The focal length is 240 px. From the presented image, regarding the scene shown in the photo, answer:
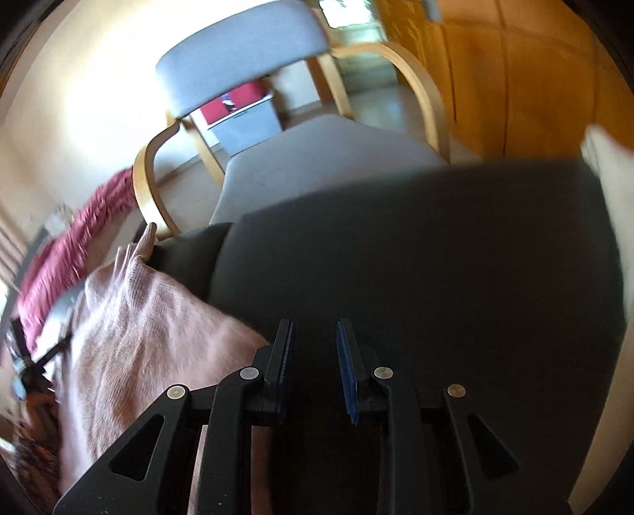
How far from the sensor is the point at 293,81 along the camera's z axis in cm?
161.0

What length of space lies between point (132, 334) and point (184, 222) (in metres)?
1.444

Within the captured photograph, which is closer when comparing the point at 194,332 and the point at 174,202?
the point at 194,332

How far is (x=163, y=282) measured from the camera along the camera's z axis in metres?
0.204

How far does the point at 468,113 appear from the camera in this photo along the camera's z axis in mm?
745

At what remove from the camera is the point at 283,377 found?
7.4 cm

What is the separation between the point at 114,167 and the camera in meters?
1.835

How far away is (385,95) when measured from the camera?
5.347 ft

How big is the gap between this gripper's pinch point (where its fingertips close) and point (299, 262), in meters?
0.065

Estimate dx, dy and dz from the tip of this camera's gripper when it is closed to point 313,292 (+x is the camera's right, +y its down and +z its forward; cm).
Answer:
(0.0, -1.8, 3.1)

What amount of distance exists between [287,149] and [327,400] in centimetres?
46.3

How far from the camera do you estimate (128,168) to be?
4.610 feet

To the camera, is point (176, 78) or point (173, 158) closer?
point (176, 78)

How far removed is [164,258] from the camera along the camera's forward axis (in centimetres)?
26.3

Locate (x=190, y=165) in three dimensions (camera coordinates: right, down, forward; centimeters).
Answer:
(-121.7, -99.3, 208.8)

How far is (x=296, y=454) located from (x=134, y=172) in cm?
41.6

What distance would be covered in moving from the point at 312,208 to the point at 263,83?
1851 mm

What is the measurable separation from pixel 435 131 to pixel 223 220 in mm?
371

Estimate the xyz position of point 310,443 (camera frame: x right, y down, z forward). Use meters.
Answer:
(-0.001, 0.093, 0.101)

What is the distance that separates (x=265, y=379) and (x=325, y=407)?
0.196 ft

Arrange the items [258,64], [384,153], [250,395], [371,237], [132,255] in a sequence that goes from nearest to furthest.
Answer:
[250,395], [371,237], [132,255], [384,153], [258,64]

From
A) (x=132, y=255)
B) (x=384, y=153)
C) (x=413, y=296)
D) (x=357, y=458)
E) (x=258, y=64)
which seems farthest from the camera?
(x=258, y=64)

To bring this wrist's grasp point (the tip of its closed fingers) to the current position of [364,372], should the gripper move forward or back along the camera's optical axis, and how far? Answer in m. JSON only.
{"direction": "back", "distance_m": 0.057}

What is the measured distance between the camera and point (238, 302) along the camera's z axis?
180 millimetres

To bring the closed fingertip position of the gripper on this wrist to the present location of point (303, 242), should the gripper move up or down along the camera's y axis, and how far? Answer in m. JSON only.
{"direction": "up", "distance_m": 0.054}

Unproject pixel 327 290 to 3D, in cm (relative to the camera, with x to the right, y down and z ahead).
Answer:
(1.0, 1.7, 15.7)
